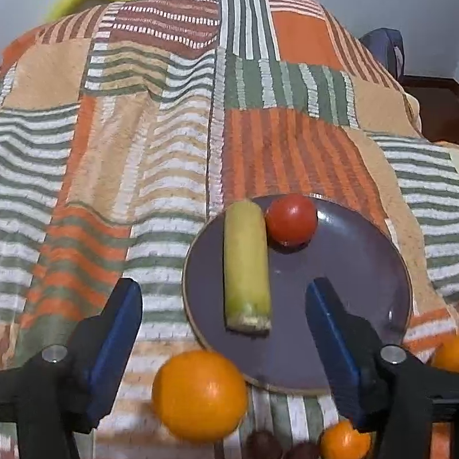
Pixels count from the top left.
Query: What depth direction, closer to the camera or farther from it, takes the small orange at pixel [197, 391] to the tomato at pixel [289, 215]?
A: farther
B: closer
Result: A
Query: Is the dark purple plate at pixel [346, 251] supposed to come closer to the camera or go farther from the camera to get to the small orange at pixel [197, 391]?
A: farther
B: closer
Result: B
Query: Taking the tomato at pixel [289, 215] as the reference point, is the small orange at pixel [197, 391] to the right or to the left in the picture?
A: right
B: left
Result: B
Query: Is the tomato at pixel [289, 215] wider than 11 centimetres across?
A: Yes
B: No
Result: B
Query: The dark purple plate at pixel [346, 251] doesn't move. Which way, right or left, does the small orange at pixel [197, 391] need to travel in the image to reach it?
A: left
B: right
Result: B
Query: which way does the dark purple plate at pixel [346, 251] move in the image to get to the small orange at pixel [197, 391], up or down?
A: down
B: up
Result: A
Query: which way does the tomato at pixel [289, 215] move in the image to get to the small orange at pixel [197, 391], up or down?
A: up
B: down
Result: B
